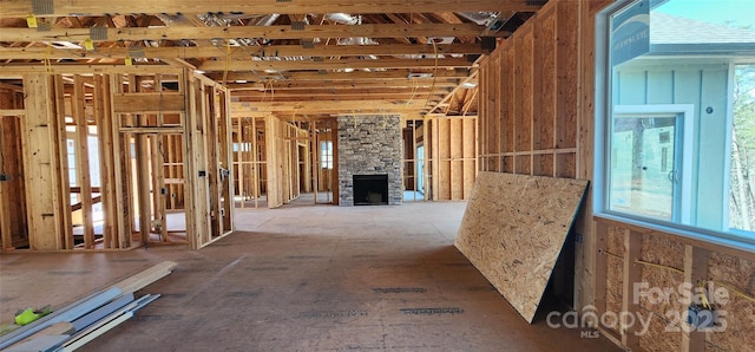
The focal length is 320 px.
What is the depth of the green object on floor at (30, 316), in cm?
274.4
